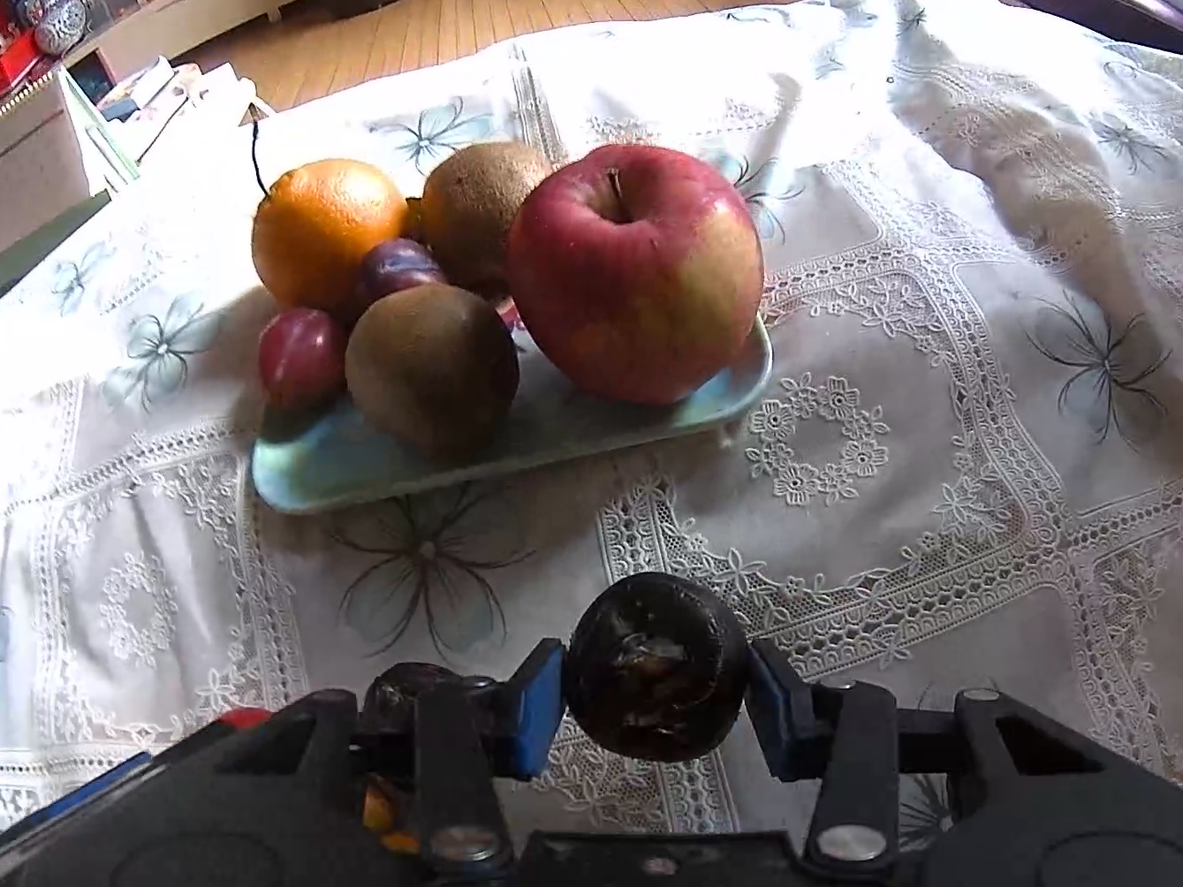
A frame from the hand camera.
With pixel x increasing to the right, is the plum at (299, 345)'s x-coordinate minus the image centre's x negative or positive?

Negative.

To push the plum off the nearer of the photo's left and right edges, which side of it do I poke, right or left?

Right.

